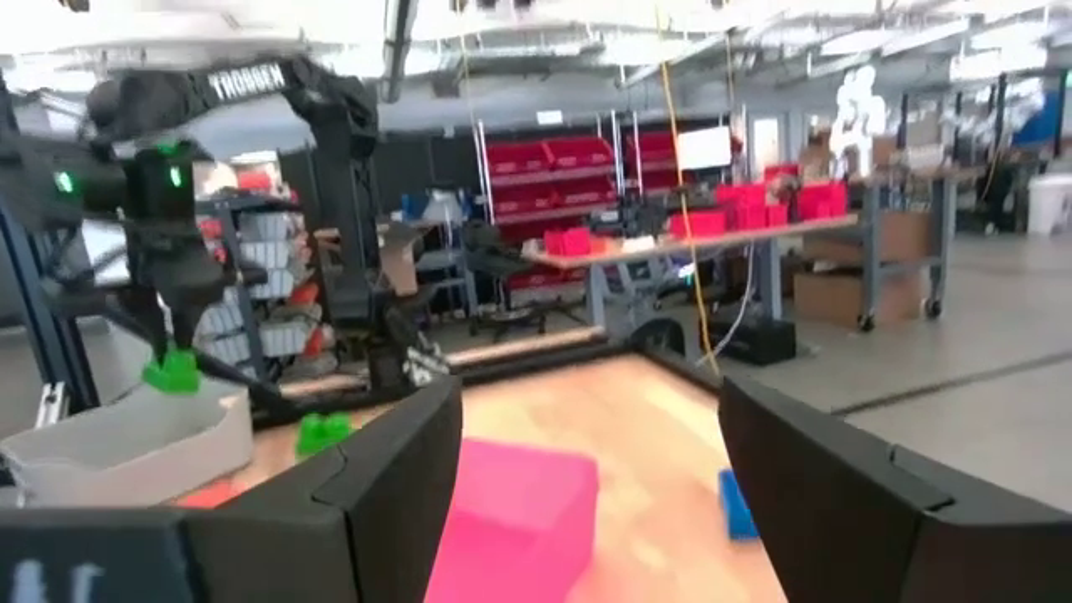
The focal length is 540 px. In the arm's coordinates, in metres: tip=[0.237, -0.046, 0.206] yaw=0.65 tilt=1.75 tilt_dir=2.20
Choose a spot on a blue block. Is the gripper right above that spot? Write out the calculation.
Blue block: pixel (734, 518)
Spot straight below the gripper: below the image
Error right in the image ~ 0.106 m
Error up in the image ~ 0.250 m
Image right, in the arm's axes = (cos(yaw), sin(yaw)) = (cos(0.65), sin(0.65)) = (0.796, 0.605)
Image up, in the arm's axes = (-sin(yaw), cos(yaw)) = (-0.605, 0.796)
Move = error right * image right + error up * image up = 0.106 * (0.796, 0.605) + 0.250 * (-0.605, 0.796) = (-0.067, 0.263) m
New position = tip + move = (0.237, -0.046) + (-0.067, 0.263) = (0.170, 0.217) m
Length of the move = sqrt((-0.067)**2 + 0.263**2) = 0.271 m
Lined up (within 0.02 m)? 0.271 >= 0.02, so no
